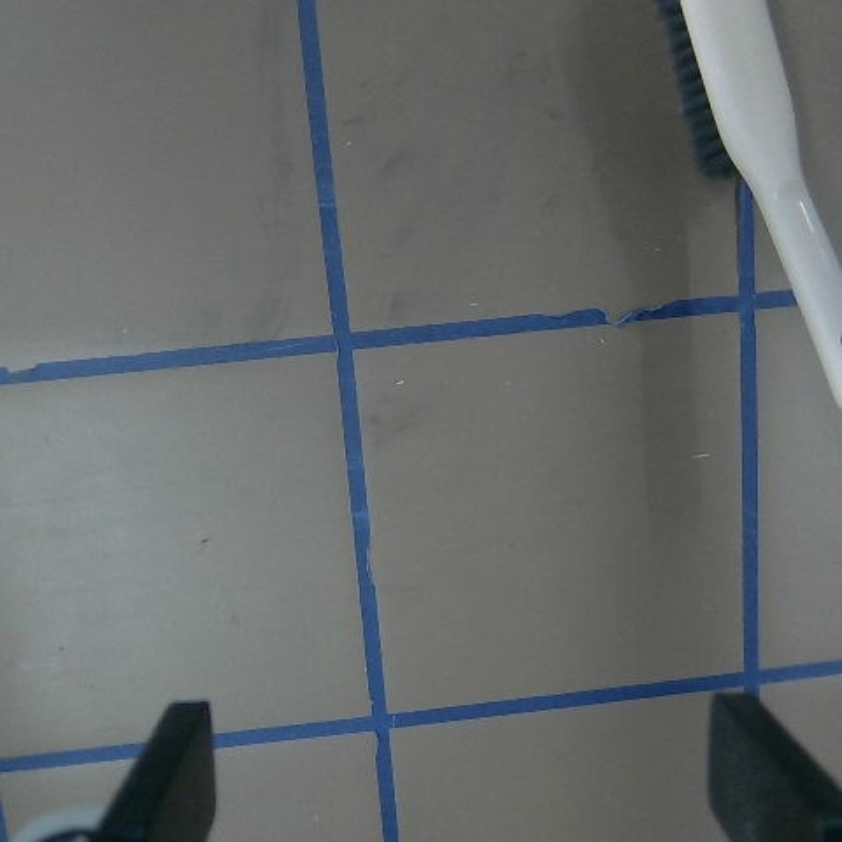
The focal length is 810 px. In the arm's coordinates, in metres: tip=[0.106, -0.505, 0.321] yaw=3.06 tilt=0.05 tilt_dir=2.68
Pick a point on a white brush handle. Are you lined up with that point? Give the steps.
White brush handle: pixel (730, 30)
Going straight down, the gripper lands at: (393, 459)
Error right in the image ≈ 0.167 m
Error up in the image ≈ 0.221 m
Image right, in the arm's axes = (cos(yaw), sin(yaw)) = (cos(3.06), sin(3.06)) = (-0.997, 0.082)
Image up, in the arm's axes = (-sin(yaw), cos(yaw)) = (-0.082, -0.997)
Move = error right · image right + error up · image up = 0.167 · (-0.997, 0.082) + 0.221 · (-0.082, -0.997) = (-0.185, -0.207) m
New position = tip + move = (0.106, -0.505) + (-0.185, -0.207) = (-0.079, -0.712) m
Length of the move = √((-0.185)² + (-0.207)²) = 0.278 m
Lined up (within 0.02 m)? 0.278 ≥ 0.02, so no
